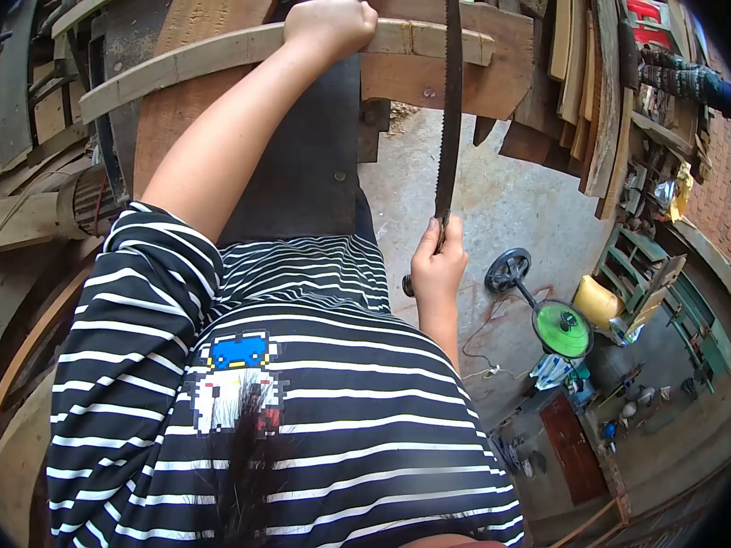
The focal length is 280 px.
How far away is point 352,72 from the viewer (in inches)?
12.51

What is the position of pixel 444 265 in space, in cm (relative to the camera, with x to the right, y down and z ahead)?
(9.5, -1.1, 32.8)

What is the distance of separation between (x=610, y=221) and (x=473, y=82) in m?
2.571

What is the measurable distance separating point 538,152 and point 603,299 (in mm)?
2503

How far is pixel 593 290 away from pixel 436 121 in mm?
2257

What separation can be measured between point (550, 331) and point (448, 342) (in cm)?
148.2

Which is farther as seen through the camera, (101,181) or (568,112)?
(101,181)

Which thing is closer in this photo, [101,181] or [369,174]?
[101,181]

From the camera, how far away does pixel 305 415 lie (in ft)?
0.440

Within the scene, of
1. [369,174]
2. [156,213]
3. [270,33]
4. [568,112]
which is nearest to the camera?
[156,213]

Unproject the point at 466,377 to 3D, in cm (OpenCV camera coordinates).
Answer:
(118.2, 118.7, 295.5)

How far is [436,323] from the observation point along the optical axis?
1.141 feet

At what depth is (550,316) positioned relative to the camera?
1.331 m

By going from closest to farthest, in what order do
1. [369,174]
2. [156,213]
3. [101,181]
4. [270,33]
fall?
[156,213], [270,33], [101,181], [369,174]

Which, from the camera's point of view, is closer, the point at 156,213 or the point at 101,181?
the point at 156,213

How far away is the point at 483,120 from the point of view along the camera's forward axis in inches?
14.37

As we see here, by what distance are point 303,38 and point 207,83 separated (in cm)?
14.7

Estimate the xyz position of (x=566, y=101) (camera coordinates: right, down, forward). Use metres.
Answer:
(0.319, -0.267, 0.289)

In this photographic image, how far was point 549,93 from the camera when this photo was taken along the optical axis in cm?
31.5

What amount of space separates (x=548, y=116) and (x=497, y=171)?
3.699 ft

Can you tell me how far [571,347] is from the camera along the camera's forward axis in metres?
1.317

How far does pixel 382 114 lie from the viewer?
423mm

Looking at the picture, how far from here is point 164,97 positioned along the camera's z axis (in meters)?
0.239
